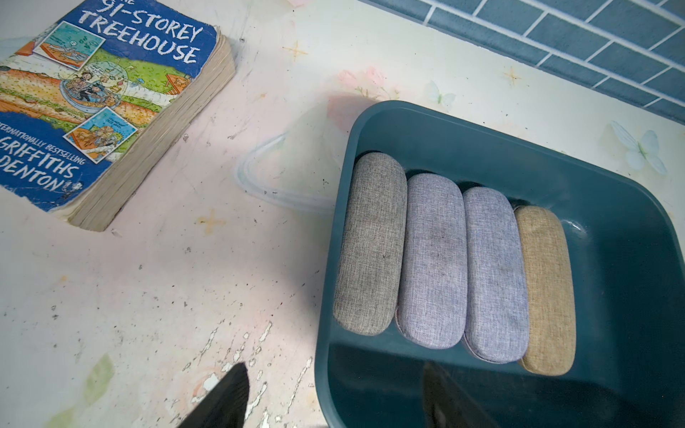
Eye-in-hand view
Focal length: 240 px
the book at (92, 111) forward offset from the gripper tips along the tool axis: 14.9cm
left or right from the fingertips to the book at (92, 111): left
